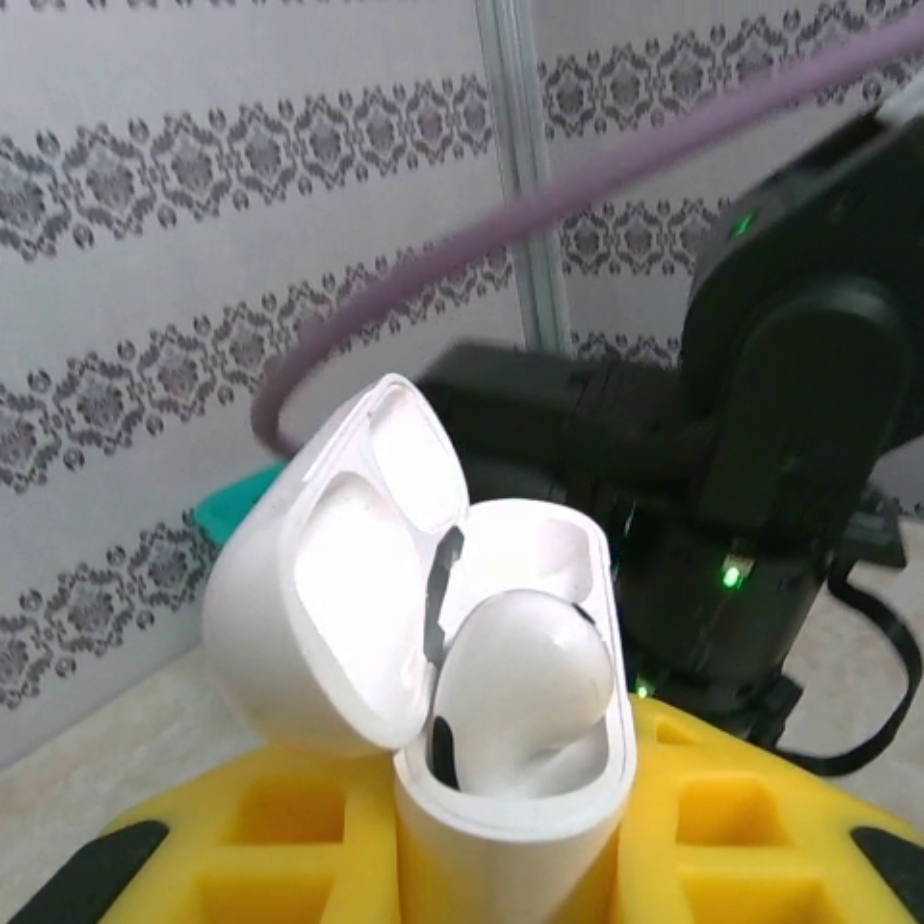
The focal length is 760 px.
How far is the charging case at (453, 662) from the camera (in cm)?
6.6
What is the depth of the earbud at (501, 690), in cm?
6.5
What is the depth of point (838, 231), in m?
0.15
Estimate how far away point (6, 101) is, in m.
0.45
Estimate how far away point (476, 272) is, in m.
0.76
